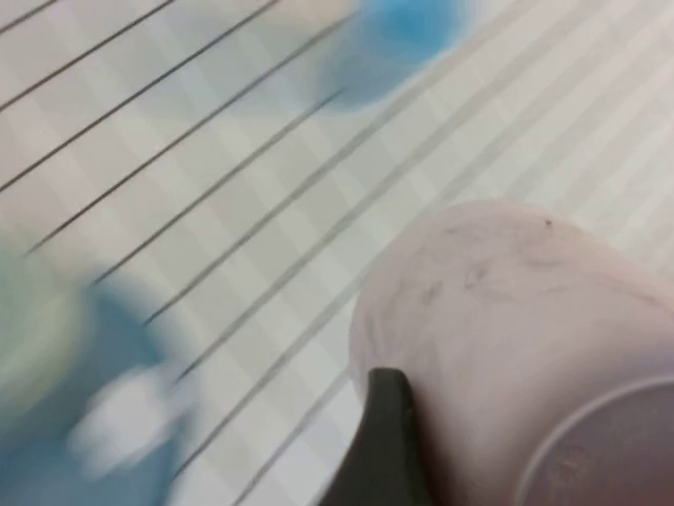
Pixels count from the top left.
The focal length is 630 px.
By how much does the camera's distance to the spot at pixel (609, 241) exceed its distance to the spot at pixel (18, 335)?
=> ~18.4 centimeters.
Tell me the distance from the viewpoint to the spot at pixel (95, 440).
=> ~38.7 centimeters.
Work out how far the spot at pixel (37, 431) is from the spot at pixel (95, 440).
=> ~3.3 centimeters.
Can you tell how far the spot at pixel (209, 358) is from the camera?
=> ~42.6 centimeters.
depth of the spot at pixel (37, 431)
=> ~37.9 centimeters.
